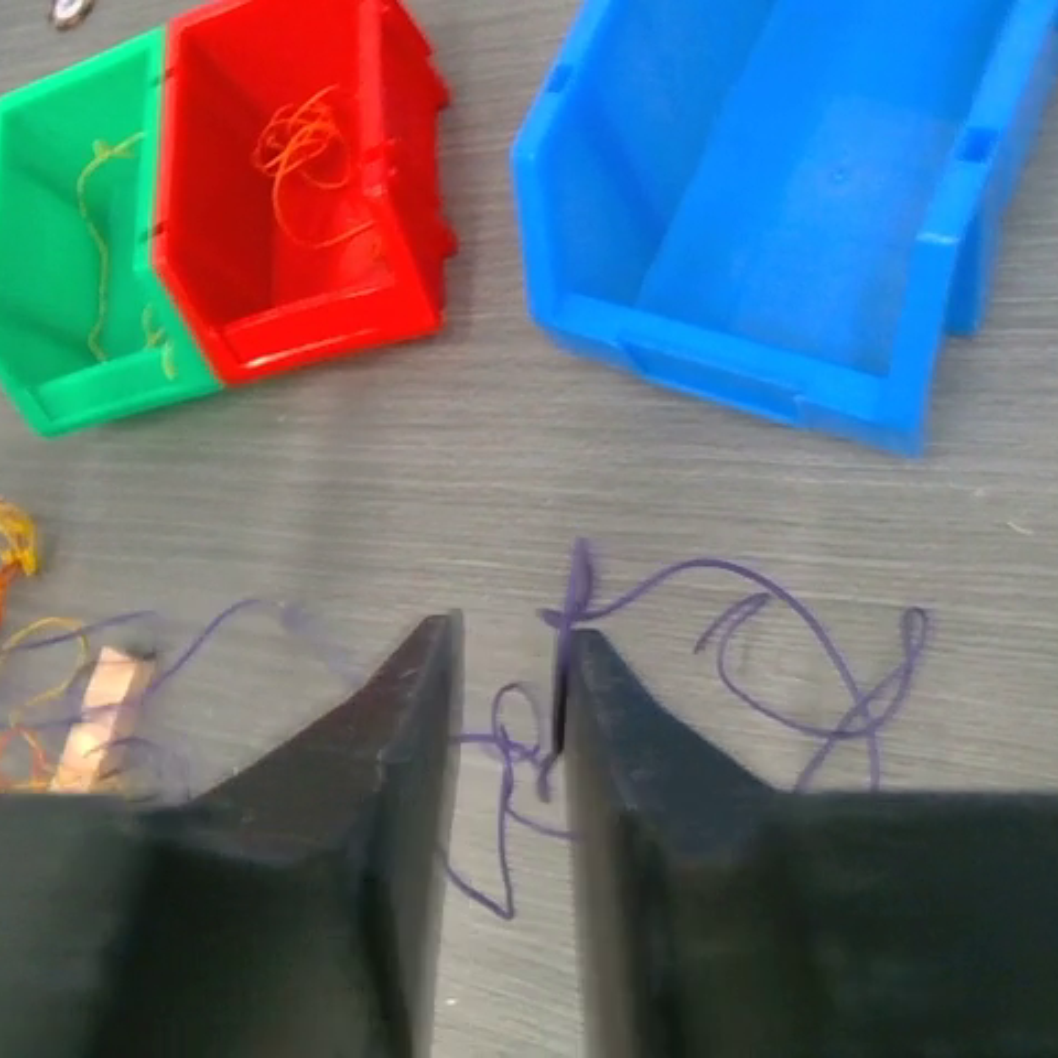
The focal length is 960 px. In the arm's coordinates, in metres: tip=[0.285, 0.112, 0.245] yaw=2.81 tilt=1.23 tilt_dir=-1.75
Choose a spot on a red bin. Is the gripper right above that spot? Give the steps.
Red bin: pixel (305, 241)
Where the gripper would land: (768, 760)
Error right in the image ~ -0.217 m
Error up in the image ~ 0.272 m
Image right, in the arm's axes = (cos(yaw), sin(yaw)) = (cos(2.81), sin(2.81)) = (-0.946, 0.326)
Image up, in the arm's axes = (-sin(yaw), cos(yaw)) = (-0.326, -0.946)
Move = error right * image right + error up * image up = -0.217 * (-0.946, 0.326) + 0.272 * (-0.326, -0.946) = (0.117, -0.328) m
Goal = tip + move = (0.285, 0.112) + (0.117, -0.328) = (0.402, -0.216) m
Distance to move = sqrt(0.117**2 + (-0.328)**2) = 0.348 m
Lined up (within 0.02 m)? 0.348 >= 0.02, so no
